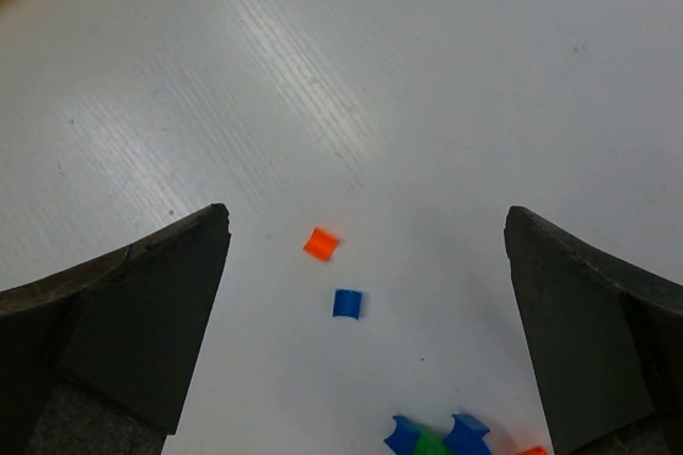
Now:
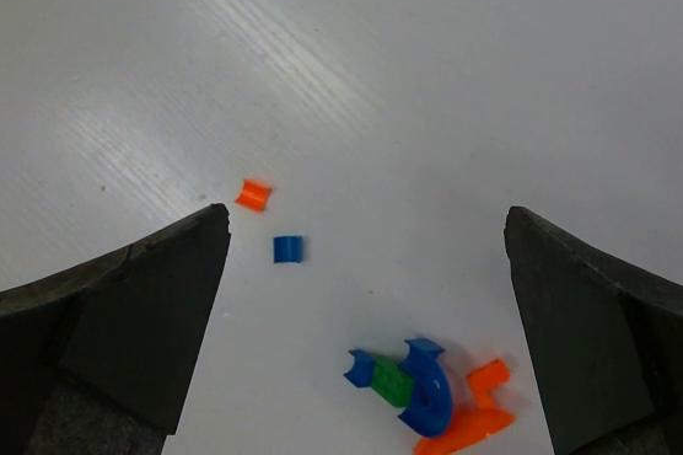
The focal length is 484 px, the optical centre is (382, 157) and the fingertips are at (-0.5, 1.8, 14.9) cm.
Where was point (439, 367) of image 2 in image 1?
[482, 447]
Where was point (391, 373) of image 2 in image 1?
[435, 446]
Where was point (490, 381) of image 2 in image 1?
out of view
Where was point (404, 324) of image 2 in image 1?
[451, 397]
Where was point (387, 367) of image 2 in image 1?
[431, 439]
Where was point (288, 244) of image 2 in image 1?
[348, 298]
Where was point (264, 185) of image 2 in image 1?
[333, 235]
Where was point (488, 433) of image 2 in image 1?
out of view
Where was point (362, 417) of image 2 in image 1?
out of view
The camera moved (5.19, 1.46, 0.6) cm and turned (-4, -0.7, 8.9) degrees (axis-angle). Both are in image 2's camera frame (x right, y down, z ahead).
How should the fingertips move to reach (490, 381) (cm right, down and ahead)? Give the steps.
Same point in image 1: out of view, so can't triangulate
Depth ≈ 27.4 cm
Right of the camera = (x − centre x) × depth / focal length = (490 − 382) × 27.4 / 484 = 6.1 cm
Down from the camera = (y − centre y) × depth / focal length = (381 − 157) × 27.4 / 484 = 12.7 cm
Offset = (right, down, depth) − fingertips = (6.1, 12.7, 27.4) − (-0.5, 1.8, 14.9) = (6.6, 10.9, 12.5) cm
Between the fingers? no
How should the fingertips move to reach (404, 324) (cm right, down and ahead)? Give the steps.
Same point in image 1: (451, 397)
Lens distortion: small
Corrected for the turn = (451, 397) rotated by (4, 0.7, -8.9) degrees = (488, 343)
Parallax in x = 488 − 404 = 84 px
Pixels from centre = 488 − 382 = 106 px
Depth = (focal length × move right − pixels from centre × move ahead) / parallax = (484 × 5.19 − 106 × 0.6) / 84 = (2511.96 − 63.6) / 84 = 2448.36 / 84 = 29.1 cm
Right of the camera = (x − centre x) × depth / focal length = (404 − 382) × 29.1 / 484 = 1.3 cm
Down from the camera = (y − centre y) × depth / focal length = (324 − 157) × 29.1 / 484 = 10.0 cm
Offset = (right, down, depth) − fingertips = (1.3, 10.0, 29.1) − (-0.5, 1.8, 14.9) = (1.8, 8.2, 14.2) cm
Between the fingers? no
